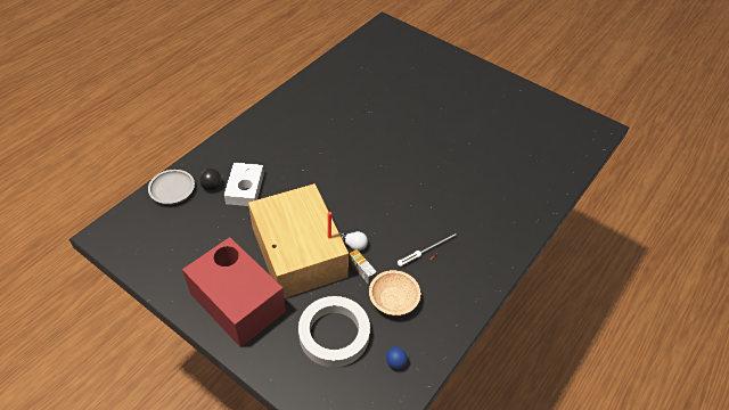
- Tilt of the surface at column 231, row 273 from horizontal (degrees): 0
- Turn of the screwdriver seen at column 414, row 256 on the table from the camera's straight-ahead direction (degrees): 55
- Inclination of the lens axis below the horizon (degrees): 50
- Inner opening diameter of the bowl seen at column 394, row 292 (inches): 3
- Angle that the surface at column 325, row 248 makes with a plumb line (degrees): 90
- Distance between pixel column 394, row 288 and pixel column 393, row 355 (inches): 5
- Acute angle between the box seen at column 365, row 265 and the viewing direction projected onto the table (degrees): 39
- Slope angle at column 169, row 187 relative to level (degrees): 0
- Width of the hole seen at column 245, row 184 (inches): 1
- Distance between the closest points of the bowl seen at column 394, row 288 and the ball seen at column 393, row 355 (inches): 2
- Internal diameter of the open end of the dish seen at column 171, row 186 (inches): 3
